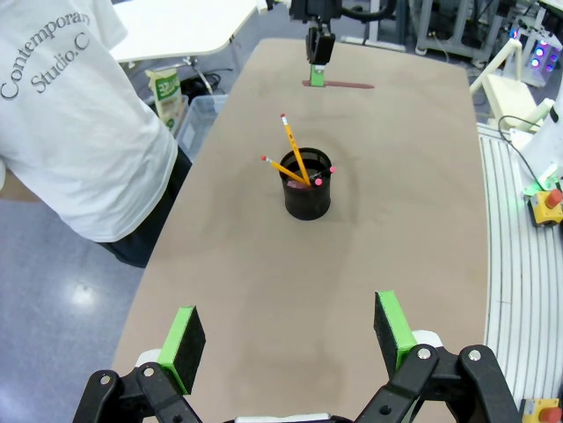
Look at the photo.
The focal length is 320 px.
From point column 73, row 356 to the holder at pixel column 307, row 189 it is 169.9 centimetres.
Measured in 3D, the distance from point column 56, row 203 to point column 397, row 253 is 67.9 centimetres.
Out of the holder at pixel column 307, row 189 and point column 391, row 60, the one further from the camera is point column 391, row 60.
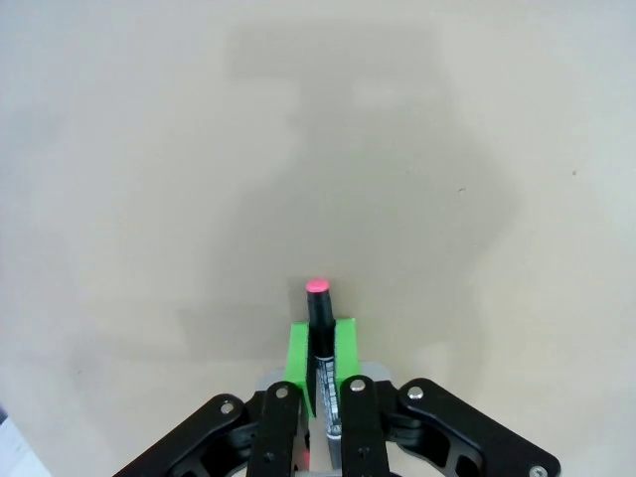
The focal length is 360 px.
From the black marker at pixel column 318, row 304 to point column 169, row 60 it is 11.8 centimetres.
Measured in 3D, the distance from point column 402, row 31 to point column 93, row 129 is 13.6 centimetres.
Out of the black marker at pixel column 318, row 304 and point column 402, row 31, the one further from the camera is the black marker at pixel column 318, row 304.
